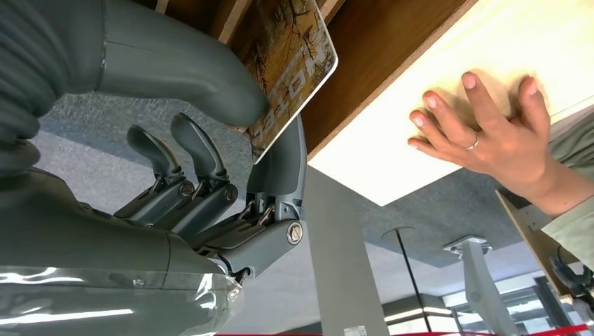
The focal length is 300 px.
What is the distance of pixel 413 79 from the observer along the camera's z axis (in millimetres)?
306

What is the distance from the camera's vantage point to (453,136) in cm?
32.5

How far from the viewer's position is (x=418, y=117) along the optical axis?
1.098 ft

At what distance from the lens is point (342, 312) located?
3.460ft

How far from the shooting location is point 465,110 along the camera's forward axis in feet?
1.108

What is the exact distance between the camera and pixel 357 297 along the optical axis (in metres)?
1.081

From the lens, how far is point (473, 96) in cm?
29.5

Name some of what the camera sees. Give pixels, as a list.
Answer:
- box wall (379, 49)
- card (294, 63)

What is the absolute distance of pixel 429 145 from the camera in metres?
0.369
